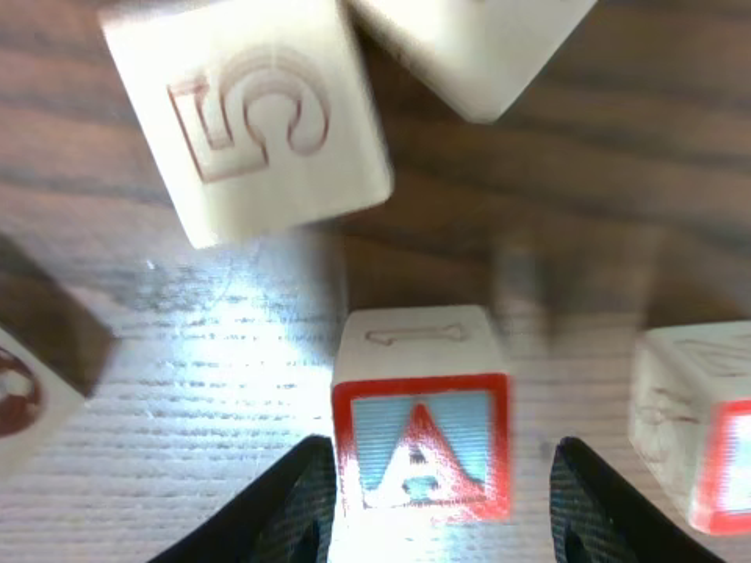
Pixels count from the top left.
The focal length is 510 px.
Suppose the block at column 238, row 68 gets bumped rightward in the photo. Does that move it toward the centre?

Yes.

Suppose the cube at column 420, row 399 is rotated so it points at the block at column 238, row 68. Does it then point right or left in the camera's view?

Left.

